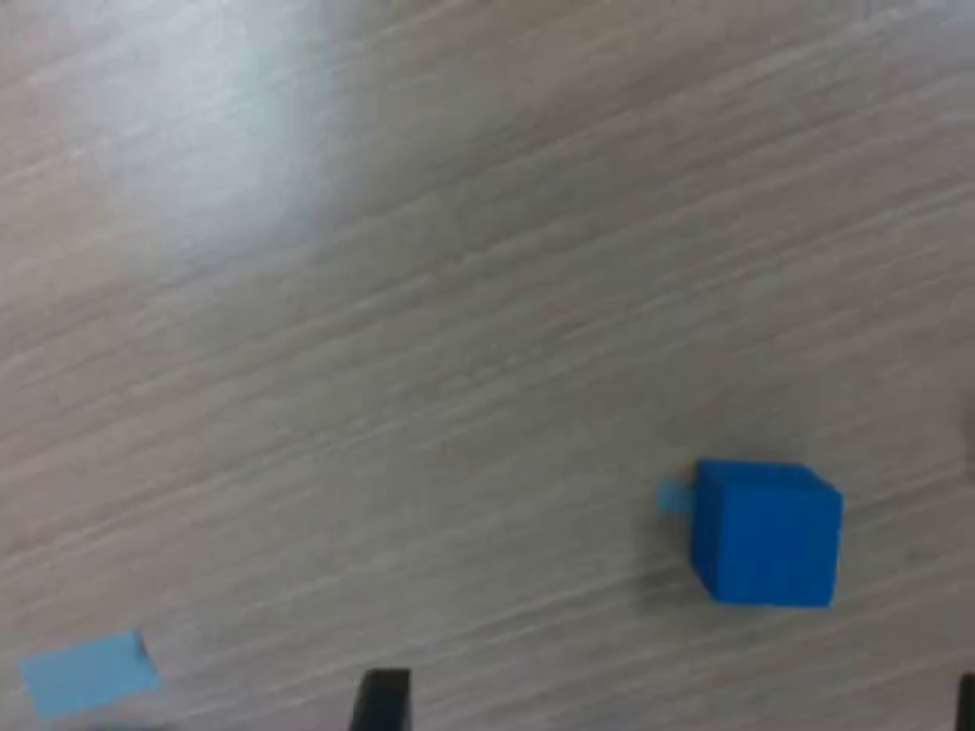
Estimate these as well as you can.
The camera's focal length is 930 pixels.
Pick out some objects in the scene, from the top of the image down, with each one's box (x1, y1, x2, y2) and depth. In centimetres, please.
1. blue cube: [690, 460, 842, 608]; 19.6 cm
2. light blue tape piece: [657, 478, 695, 515]; 22.3 cm
3. light blue tape piece: [18, 630, 160, 719]; 23.7 cm

